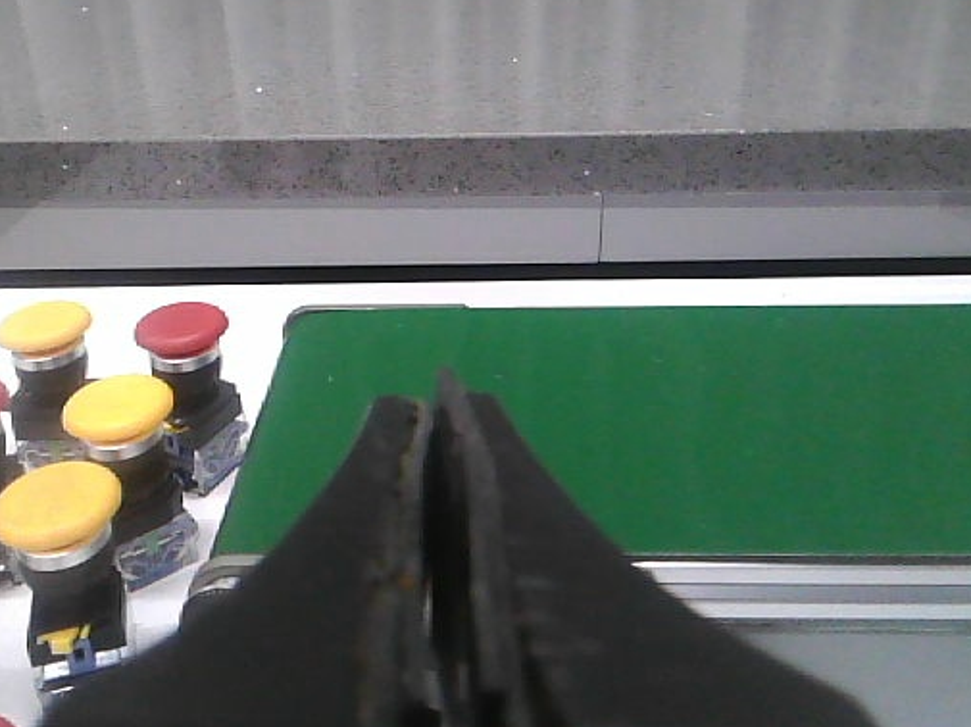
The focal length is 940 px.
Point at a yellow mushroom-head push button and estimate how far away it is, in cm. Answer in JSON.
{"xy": [118, 412], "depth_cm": 33.7}
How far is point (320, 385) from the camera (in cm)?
35.9
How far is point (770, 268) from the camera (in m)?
0.59
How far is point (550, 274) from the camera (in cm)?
59.8
